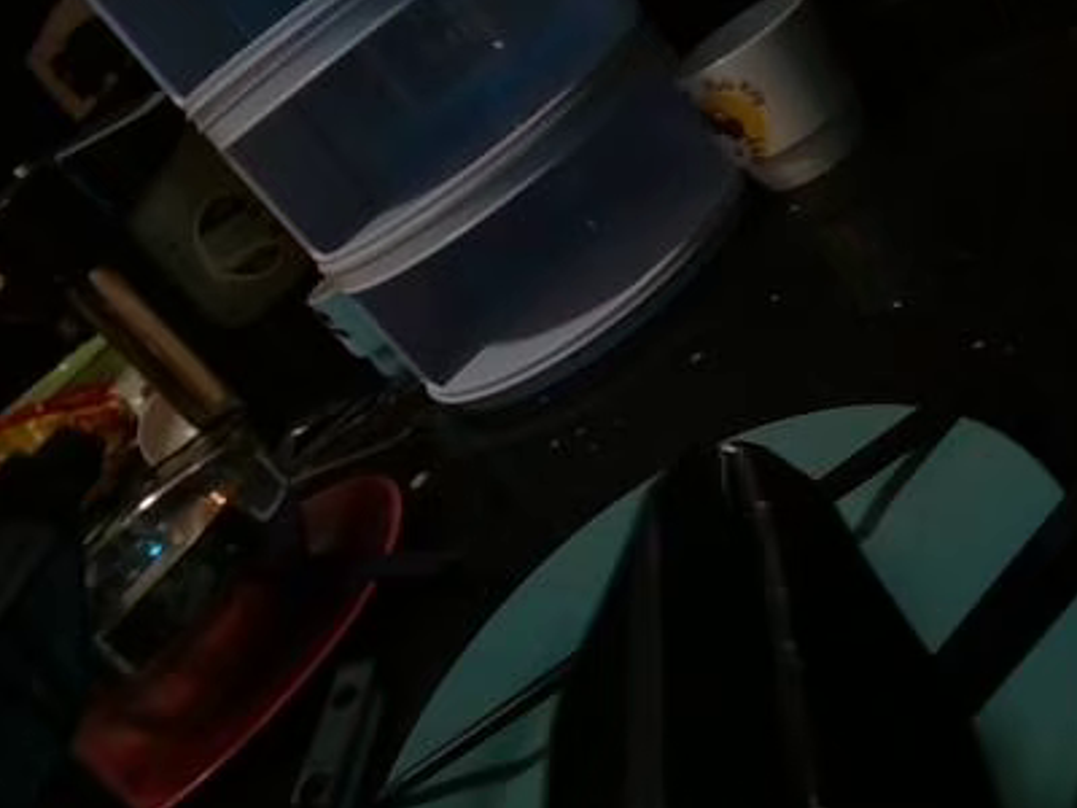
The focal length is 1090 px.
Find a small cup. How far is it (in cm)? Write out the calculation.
Position in the image: (771, 84)
Endpoints: (720, 134), (833, 59)
Span in pixels = sqrt((833 - 720)^2 + (134 - 59)^2) = 136 px
Physical span: about 6.8 cm
Distance from the camera = focal length * physical span / span in pixels = 1090 * 6.8 / 136 = 54.5 cm
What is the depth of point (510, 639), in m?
0.359
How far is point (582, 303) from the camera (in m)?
0.576
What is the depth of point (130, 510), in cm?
57.2
